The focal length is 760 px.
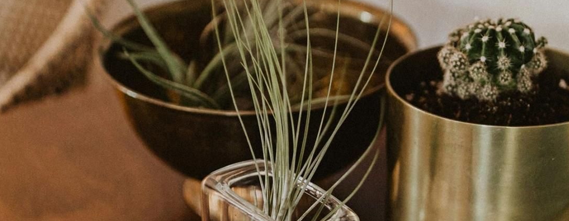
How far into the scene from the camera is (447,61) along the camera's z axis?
57 centimetres

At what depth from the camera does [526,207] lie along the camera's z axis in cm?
54

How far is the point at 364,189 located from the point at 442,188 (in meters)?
0.24

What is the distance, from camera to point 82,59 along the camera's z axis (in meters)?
1.28

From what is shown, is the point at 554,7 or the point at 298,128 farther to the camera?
the point at 554,7

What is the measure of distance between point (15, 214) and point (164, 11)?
29 cm

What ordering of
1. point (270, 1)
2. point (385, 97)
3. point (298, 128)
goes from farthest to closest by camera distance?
point (270, 1)
point (385, 97)
point (298, 128)

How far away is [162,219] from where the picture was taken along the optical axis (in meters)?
0.75

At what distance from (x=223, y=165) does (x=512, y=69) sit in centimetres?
27

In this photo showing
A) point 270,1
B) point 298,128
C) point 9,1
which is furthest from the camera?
point 9,1

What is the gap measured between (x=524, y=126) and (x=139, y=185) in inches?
17.3

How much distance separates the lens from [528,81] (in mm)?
563

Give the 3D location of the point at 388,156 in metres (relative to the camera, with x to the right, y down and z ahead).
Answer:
(0.08, 0.04, 0.61)

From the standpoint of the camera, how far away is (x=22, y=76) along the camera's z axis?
1.23 meters

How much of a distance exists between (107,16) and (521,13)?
0.88 m

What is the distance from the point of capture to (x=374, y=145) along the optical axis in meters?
0.84

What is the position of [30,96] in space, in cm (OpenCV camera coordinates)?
(-40, -2, 122)

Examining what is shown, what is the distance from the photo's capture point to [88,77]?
1.40 meters

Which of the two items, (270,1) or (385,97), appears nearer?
(385,97)

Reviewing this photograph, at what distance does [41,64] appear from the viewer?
4.03 feet

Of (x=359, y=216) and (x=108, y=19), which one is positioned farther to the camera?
(x=108, y=19)

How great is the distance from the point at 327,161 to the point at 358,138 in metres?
0.04

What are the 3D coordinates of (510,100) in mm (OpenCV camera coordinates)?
(169, -8, 559)
